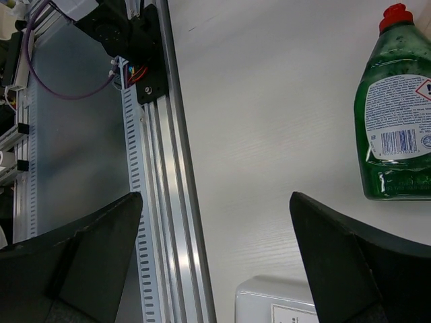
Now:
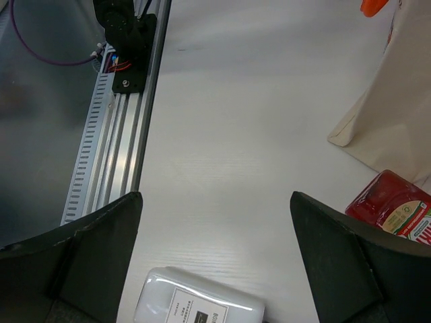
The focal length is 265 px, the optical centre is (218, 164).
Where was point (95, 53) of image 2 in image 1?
[112, 72]
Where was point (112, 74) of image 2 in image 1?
[134, 86]
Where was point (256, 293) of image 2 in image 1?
hidden
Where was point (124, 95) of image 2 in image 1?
[151, 103]
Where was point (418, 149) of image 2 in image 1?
out of view
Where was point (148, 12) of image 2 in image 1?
[145, 5]
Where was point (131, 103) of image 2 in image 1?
[161, 108]
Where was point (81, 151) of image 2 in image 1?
[131, 176]
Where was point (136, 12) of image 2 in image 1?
[134, 11]
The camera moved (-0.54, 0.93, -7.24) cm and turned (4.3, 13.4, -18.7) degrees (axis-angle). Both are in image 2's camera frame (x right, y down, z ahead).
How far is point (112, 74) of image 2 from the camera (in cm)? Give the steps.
Same point in image 1: (134, 86)
Lens distortion: small
Without the rotation = (134, 86) rotated by (-4.3, -13.4, 18.7) degrees = (93, 66)
Parallax in x = 93 - 112 = -19 px
Pixels from centre = 93 - 218 = -125 px
Depth = (focal length · move right - pixels from centre · move ahead) / parallax = (265 · (-0.54) - (-125) · (-7.24)) / (-19) = (-143.1 - 905) / (-19) = -1048.1 / (-19) = 55.2 cm
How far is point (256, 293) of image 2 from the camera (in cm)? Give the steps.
Same point in image 1: hidden, so can't triangulate
Depth by eye ≈ 36.4 cm
